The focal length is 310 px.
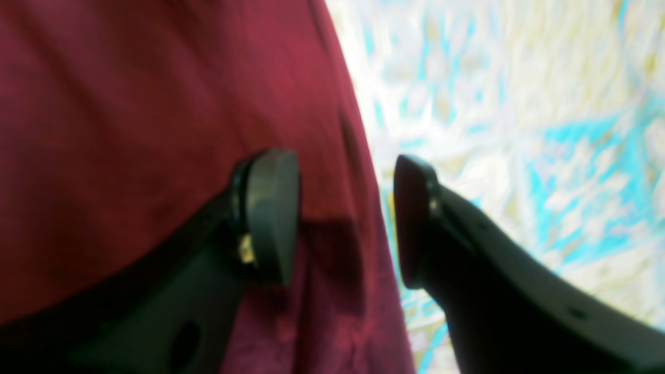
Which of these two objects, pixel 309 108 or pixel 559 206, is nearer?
pixel 309 108

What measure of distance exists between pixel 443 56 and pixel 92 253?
189 millimetres

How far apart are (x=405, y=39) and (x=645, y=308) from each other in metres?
0.23

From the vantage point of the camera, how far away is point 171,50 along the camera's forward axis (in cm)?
13.1

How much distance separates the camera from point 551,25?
19.0 centimetres

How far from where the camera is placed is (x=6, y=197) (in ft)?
0.41

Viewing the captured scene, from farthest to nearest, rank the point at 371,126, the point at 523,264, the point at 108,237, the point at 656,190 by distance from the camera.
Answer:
the point at 656,190, the point at 371,126, the point at 108,237, the point at 523,264

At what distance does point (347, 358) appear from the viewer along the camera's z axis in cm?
14.3

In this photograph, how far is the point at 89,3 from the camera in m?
0.13

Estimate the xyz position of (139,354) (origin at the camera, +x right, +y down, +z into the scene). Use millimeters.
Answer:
(-32, 28, 53)

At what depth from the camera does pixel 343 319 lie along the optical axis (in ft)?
0.47

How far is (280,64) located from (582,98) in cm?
18.7

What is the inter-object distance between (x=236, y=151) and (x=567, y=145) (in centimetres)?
19.3

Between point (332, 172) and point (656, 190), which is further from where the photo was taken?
point (656, 190)

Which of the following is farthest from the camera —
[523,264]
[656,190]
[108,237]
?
[656,190]

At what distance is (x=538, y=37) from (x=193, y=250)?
8.69 inches

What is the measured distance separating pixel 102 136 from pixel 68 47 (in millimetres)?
43

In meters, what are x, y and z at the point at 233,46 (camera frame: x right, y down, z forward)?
(-0.042, -0.060, 0.135)

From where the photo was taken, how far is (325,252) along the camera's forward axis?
14.1 cm

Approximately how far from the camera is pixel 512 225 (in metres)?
0.18

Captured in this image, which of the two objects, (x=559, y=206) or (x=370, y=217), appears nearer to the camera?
(x=370, y=217)

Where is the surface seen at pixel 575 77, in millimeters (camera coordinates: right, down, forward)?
(151, -68, 192)

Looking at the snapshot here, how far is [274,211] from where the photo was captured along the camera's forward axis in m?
0.08
